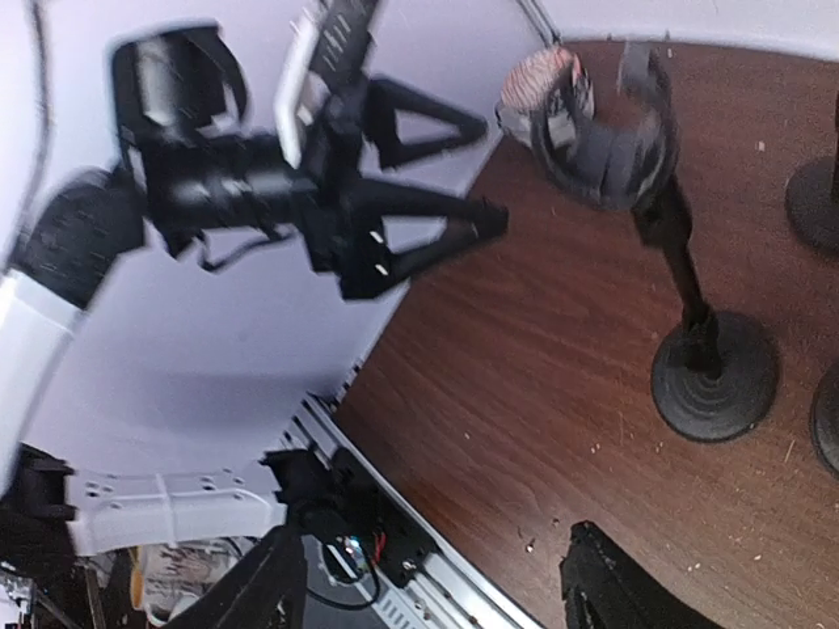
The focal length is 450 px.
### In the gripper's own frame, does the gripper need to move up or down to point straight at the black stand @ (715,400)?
Down

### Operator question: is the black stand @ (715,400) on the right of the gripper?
Yes

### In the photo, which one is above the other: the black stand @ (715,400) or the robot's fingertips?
The black stand @ (715,400)

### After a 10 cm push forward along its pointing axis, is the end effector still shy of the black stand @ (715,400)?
Yes

